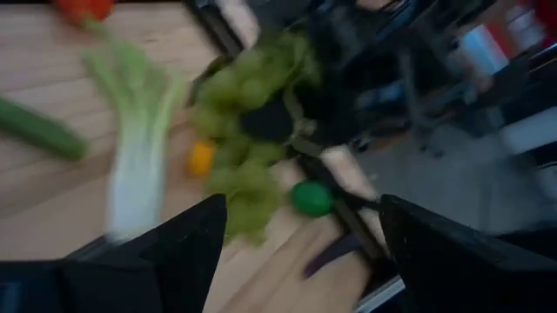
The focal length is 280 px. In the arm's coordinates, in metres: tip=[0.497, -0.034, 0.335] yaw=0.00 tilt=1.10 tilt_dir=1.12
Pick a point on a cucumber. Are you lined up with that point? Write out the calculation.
Cucumber: pixel (43, 131)
Spot straight below the gripper: (103, 296)
Offset right in the picture ≈ -0.121 m
Offset up in the picture ≈ 0.163 m
Picture right, in the arm's axes = (cos(yaw), sin(yaw)) = (cos(0.00), sin(0.00)) = (1.000, 0.000)
Picture up, in the arm's axes = (-sin(yaw), cos(yaw)) = (0.000, 1.000)
Move = offset right * picture right + offset up * picture up = -0.121 * (1.000, 0.000) + 0.163 * (0.000, 1.000) = (-0.121, 0.163) m
Target = tip + move = (0.497, -0.034) + (-0.121, 0.163) = (0.376, 0.129) m
Length of the move = sqrt((-0.121)^2 + 0.163^2) = 0.203 m
Lined up (within 0.02 m)? 0.203 >= 0.02, so no
